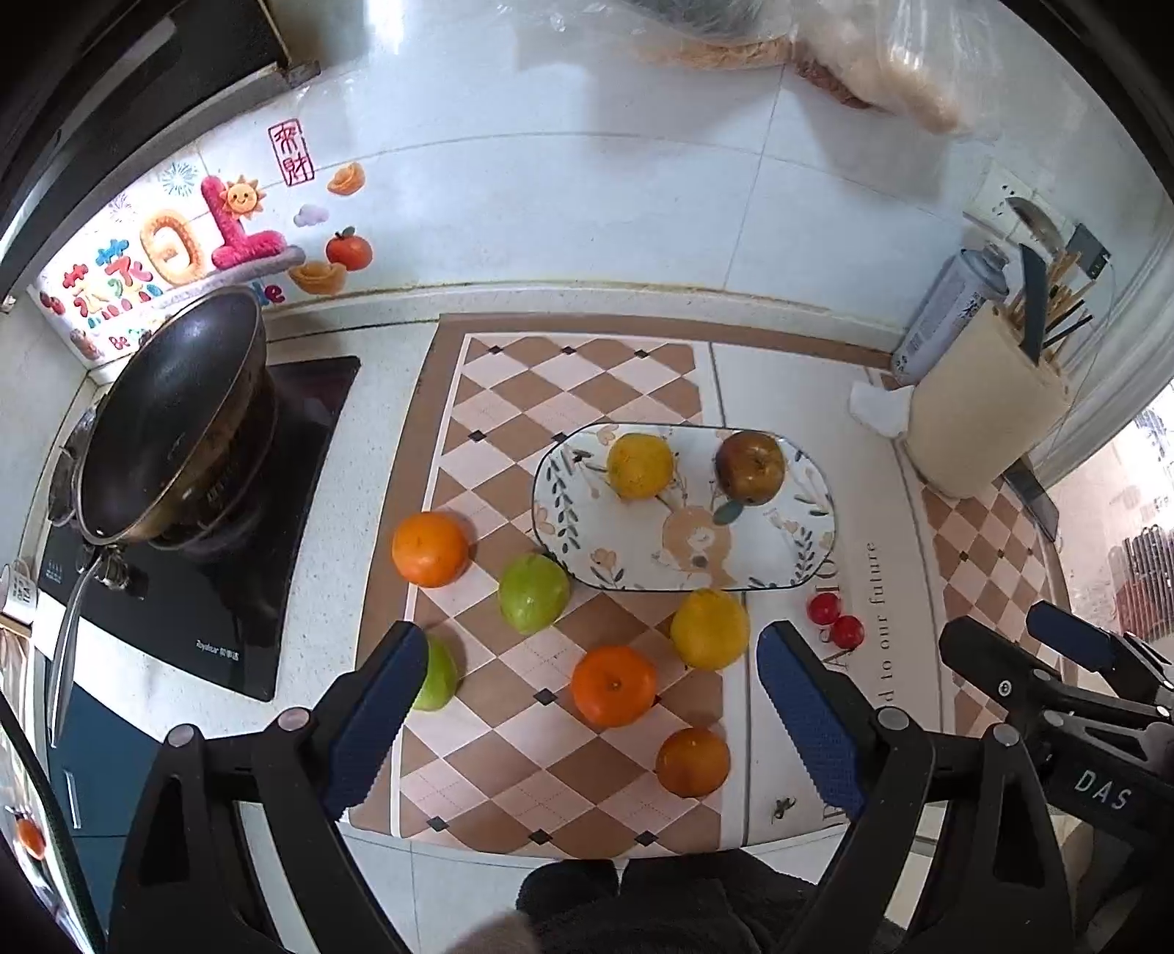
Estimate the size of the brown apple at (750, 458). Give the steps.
Real span: about 6.3 cm
Edge pixels: (750, 431), (750, 505)
Span in pixels = 505 - 431 = 74 px
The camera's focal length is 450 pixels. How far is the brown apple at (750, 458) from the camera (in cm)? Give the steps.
Depth = focal length * real span / span in pixels = 450 * 6.3 / 74 = 38.3 cm
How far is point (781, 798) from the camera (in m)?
0.29
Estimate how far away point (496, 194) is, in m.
0.37
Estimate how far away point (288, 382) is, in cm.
46.6
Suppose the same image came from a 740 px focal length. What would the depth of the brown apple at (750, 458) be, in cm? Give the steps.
Depth = focal length * real span / span in pixels = 740 * 6.3 / 74 = 63.0 cm
